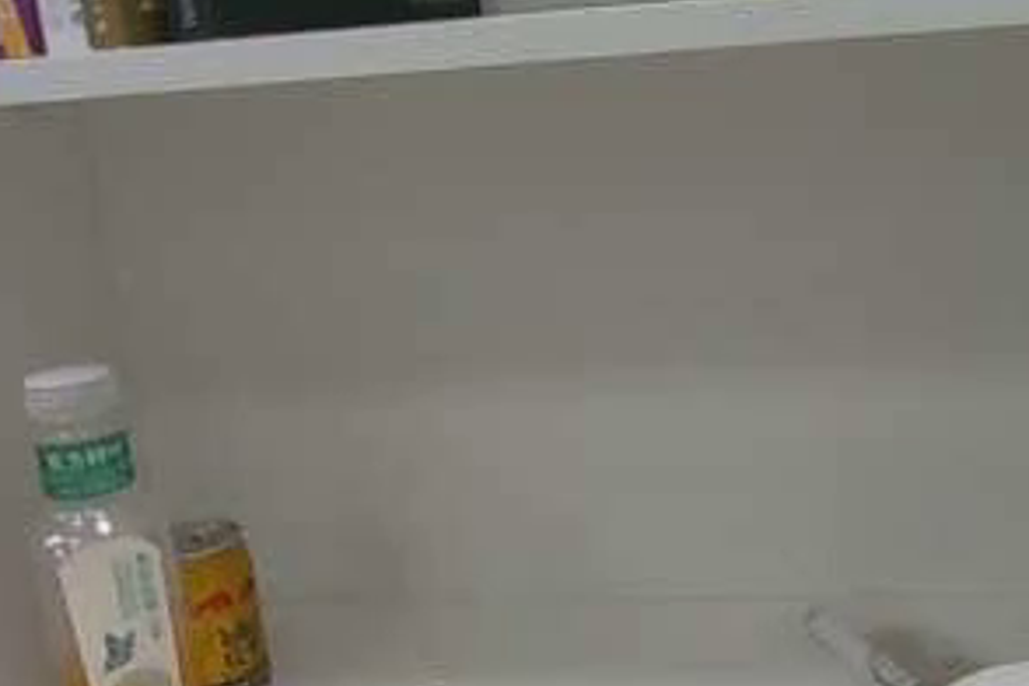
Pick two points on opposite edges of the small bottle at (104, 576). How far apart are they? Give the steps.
Physical span: about 5.4 cm
Opposite edges: (46, 589), (169, 563)
Apparent span = sqrt((169 - 46)^2 + (589 - 563)^2) = 126 px
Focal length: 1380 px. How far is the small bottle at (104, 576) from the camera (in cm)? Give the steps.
Distance from the camera = focal length * physical span / apparent span = 1380 * 5.4 / 126 = 59.1 cm
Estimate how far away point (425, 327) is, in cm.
79.6
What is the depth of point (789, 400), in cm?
77.5
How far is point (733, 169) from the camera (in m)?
0.745
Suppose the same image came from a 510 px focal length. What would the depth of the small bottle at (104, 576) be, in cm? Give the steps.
Distance from the camera = focal length * physical span / apparent span = 510 * 5.4 / 126 = 21.9 cm
